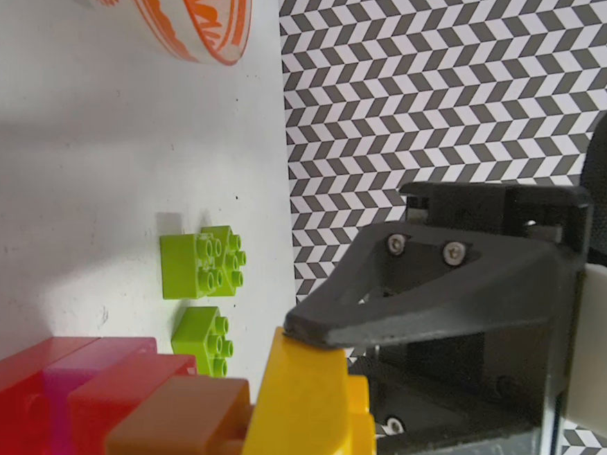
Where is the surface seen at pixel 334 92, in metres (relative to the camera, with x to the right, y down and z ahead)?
(0.040, -0.184, 0.714)

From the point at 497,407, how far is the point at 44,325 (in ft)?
0.514

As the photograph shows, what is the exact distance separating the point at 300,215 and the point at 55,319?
0.597m

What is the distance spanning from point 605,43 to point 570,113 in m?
0.084

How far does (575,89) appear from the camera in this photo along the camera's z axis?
67.7 cm

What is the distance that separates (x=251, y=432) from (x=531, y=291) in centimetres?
10.4

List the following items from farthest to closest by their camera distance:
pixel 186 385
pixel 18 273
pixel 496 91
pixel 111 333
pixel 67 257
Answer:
pixel 496 91, pixel 111 333, pixel 67 257, pixel 18 273, pixel 186 385

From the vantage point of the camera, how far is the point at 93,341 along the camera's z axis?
0.142 meters

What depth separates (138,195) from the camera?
22.0 centimetres

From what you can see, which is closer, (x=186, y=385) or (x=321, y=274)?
(x=186, y=385)

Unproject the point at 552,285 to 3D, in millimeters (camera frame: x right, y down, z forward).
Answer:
(73, 17, 157)

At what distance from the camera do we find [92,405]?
0.103 meters

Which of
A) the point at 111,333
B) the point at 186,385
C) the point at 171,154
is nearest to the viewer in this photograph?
the point at 186,385

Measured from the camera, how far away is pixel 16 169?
0.133 m

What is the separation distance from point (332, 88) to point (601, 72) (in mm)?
326

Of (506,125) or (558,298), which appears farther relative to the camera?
(506,125)

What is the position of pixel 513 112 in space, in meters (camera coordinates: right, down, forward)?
(0.269, -0.142, 0.689)

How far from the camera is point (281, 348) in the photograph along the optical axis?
11.8cm

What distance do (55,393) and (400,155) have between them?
2.116ft

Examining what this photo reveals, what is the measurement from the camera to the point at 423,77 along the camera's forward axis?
27.49 inches

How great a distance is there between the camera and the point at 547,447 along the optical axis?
168 millimetres

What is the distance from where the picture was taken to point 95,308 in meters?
0.174

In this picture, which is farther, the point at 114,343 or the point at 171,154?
the point at 171,154
